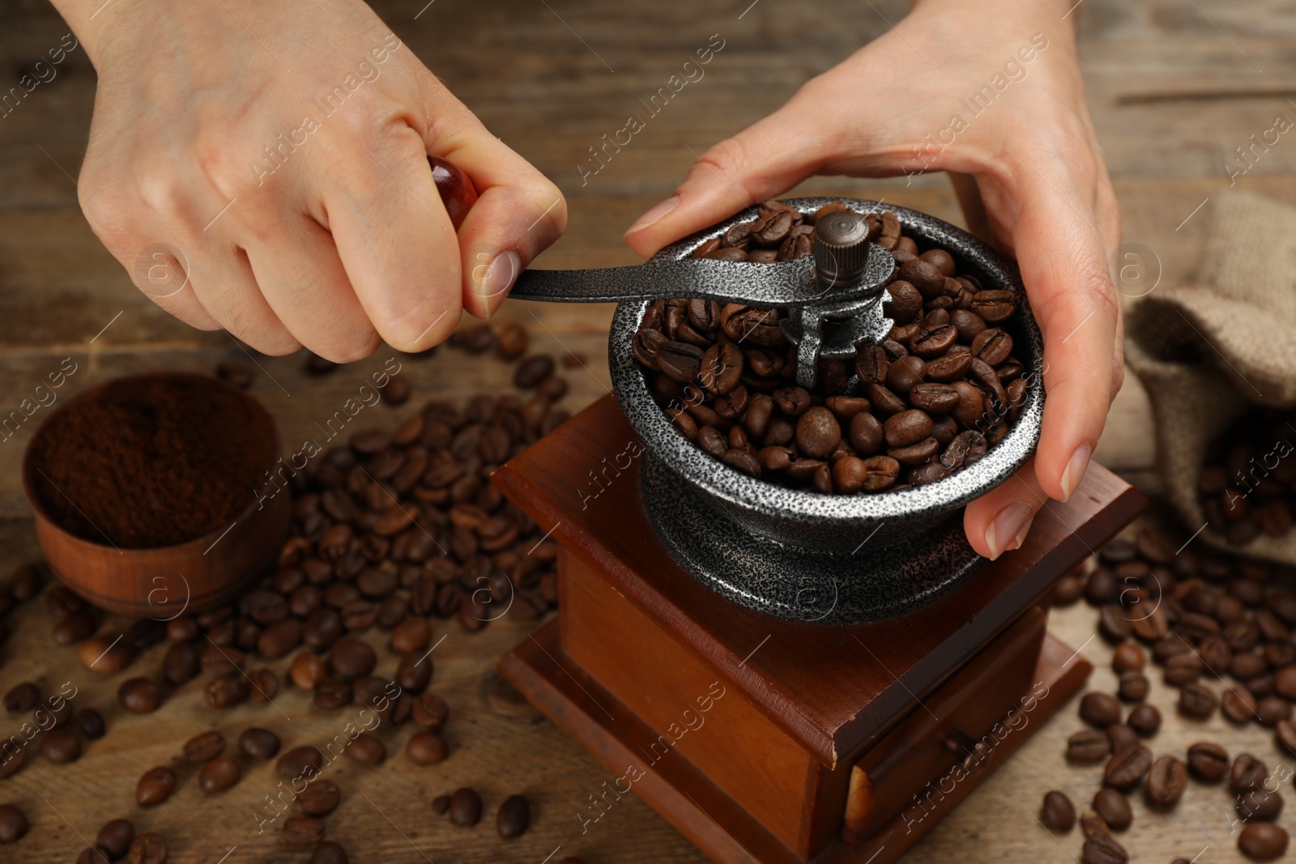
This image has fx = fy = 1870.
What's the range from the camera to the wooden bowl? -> The depth is 56.7 centimetres.
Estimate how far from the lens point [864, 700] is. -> The depth is 48.1 centimetres.
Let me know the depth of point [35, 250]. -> It's 70.7 centimetres away.
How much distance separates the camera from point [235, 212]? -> Point [235, 212] sits about 45.4 centimetres away.
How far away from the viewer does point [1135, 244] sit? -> It's about 70.6 centimetres away.
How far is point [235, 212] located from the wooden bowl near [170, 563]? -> approx 15.3 centimetres
